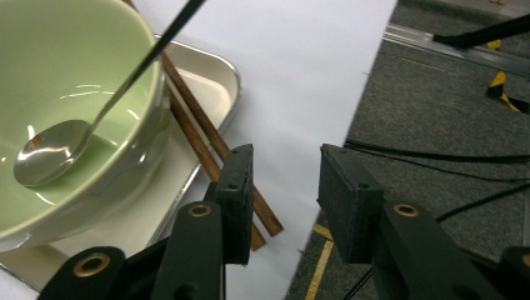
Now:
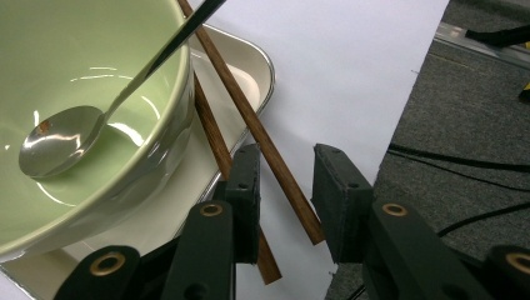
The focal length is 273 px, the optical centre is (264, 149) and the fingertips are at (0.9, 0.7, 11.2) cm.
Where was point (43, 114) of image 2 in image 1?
[35, 129]
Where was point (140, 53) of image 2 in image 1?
[120, 70]
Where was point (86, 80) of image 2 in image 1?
[74, 97]
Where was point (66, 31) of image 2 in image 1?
[55, 55]
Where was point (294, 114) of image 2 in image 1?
[261, 116]
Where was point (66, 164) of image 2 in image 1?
[57, 172]
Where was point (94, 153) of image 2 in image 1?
[83, 161]
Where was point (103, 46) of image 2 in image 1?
[87, 66]
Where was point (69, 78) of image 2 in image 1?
[58, 96]
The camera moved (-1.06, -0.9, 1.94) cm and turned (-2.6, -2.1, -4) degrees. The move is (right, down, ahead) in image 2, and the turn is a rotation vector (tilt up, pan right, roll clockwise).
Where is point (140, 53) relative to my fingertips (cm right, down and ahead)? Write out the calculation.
Match in image 1: (120, 70)
Lens distortion: small
With the camera's turn undone = (120, 70) rotated by (2.6, 2.1, 4) degrees = (137, 48)
Disparity in y = 48 - 53 = -5 px, too small to triangulate
Estimated depth ~ 13.0 cm
Right of the camera ~ -6.0 cm
Down from the camera ~ -4.7 cm
Offset = (right, down, depth) - fingertips = (-6.0, -4.7, 13.0) - (0.9, 0.7, 11.2) = (-6.9, -5.4, 1.8) cm
If I closed now, would that point be between the fingertips? no
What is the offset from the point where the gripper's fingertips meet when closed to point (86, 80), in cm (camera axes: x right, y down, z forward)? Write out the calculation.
Match in image 1: (74, 97)
Lens distortion: small
With the camera's turn undone = (74, 97) rotated by (2.6, 2.1, 4) degrees = (91, 73)
Disparity in y = 73 - 80 = -7 px, too small to triangulate
Estimated depth ~ 14.4 cm
Right of the camera = (x - centre x) * depth / focal length = (86 - 264) * 14.4 / 273 = -9.4 cm
Down from the camera = (y - centre y) * depth / focal length = (80 - 149) * 14.4 / 273 = -3.6 cm
Offset = (right, down, depth) - fingertips = (-9.4, -3.6, 14.4) - (0.9, 0.7, 11.2) = (-10.3, -4.3, 3.2) cm
If I closed now, would that point be between the fingertips? no
